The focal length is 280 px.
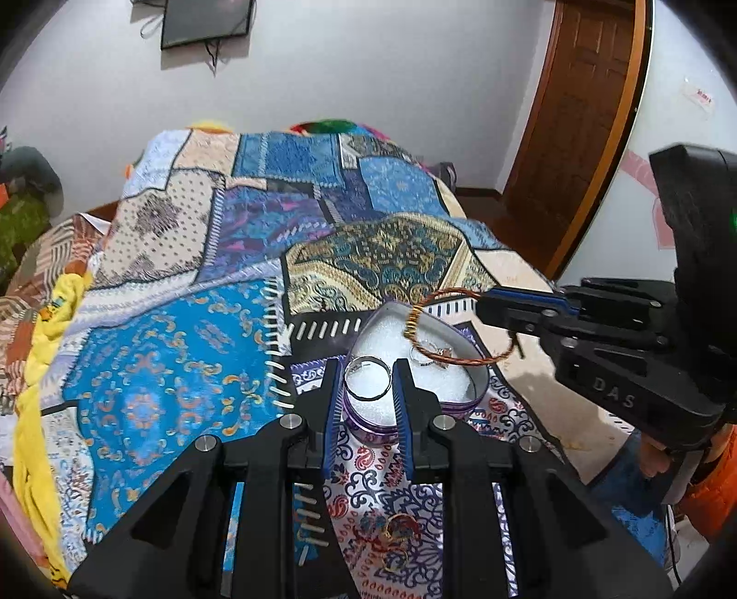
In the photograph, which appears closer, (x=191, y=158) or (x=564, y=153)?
(x=191, y=158)

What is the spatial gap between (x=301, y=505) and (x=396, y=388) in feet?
0.349

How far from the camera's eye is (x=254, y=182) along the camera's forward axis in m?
0.499

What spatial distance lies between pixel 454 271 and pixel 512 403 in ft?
0.543

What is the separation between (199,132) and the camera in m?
0.531

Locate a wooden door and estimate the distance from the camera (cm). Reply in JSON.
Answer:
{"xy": [576, 115], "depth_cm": 117.5}

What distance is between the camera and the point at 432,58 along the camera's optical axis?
1144 mm

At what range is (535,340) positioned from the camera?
255mm

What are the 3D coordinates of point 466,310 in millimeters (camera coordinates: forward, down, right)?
(272, 13, 98)

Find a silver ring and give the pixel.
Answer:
(369, 360)

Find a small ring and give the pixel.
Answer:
(429, 361)

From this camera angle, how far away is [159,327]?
0.690 ft

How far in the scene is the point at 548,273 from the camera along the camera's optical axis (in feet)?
3.849

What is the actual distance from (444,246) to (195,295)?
28.6 cm

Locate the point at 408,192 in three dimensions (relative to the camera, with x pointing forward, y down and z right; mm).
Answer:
(645, -249, 94)

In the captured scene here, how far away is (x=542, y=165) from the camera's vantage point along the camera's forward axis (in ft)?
5.180

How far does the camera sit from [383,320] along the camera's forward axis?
207 millimetres

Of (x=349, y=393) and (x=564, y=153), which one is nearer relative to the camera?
(x=349, y=393)

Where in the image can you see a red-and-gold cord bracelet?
(454, 291)

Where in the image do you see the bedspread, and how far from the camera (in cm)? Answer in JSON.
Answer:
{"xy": [175, 369], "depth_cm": 18.7}

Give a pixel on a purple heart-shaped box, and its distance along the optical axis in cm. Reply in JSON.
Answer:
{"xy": [392, 334], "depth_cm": 20.3}

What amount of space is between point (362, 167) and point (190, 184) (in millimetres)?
407

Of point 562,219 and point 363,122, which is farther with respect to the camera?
point 562,219
